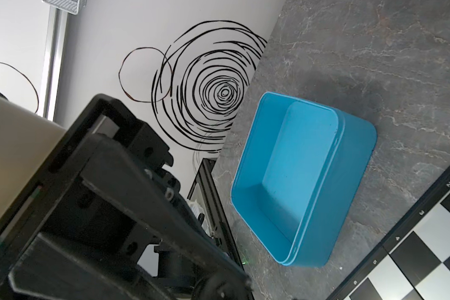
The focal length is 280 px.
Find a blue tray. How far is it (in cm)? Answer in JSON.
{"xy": [309, 144], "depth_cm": 41.5}
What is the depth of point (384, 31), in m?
0.338
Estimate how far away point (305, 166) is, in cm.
41.5
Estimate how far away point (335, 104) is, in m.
0.386
